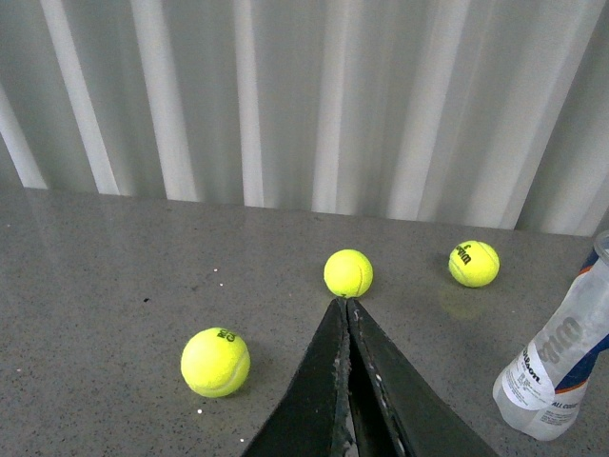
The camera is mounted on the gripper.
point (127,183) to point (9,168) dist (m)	0.243
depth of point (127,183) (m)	0.747
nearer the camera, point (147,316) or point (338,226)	point (147,316)
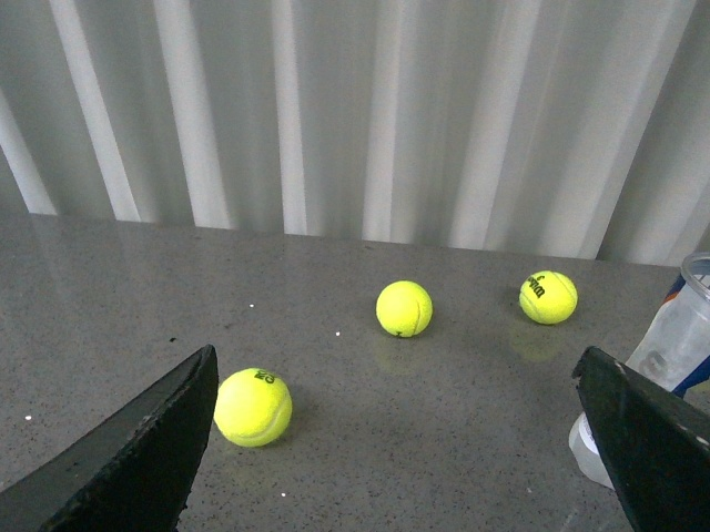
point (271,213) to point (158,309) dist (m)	0.268
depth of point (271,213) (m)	0.752
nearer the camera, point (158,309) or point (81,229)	point (158,309)
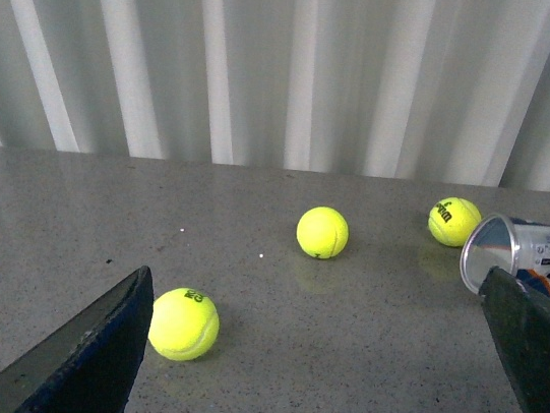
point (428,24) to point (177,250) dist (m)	0.480
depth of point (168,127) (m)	0.728
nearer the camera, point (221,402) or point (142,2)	point (221,402)
